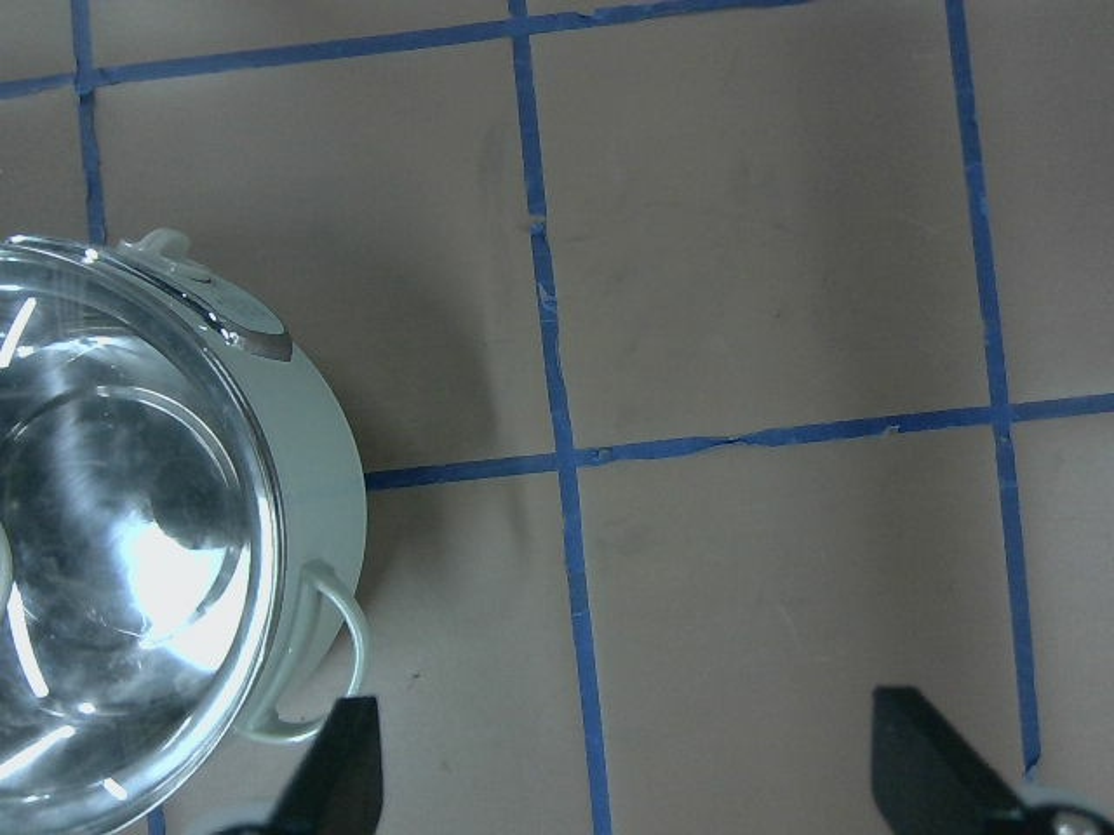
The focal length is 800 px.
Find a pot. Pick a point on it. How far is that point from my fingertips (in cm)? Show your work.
Where the fingertips would meet: pixel (621, 715), depth ≈ 16.0 cm
Pot: pixel (322, 505), depth ≈ 34.9 cm
Ahead = object depth - fingertip depth = 34.9 - 16.0 = 18.9 cm
Right of the fingertips ≈ -11.7 cm
Down from the fingertips ≈ -2.0 cm
Distance = √(ahead² + right² + down²) = √(18.9² + (-11.7)² + (-2.0)²) = 22.3 cm
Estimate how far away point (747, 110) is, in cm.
43.1
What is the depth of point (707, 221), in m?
0.431
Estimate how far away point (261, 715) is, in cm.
32.1
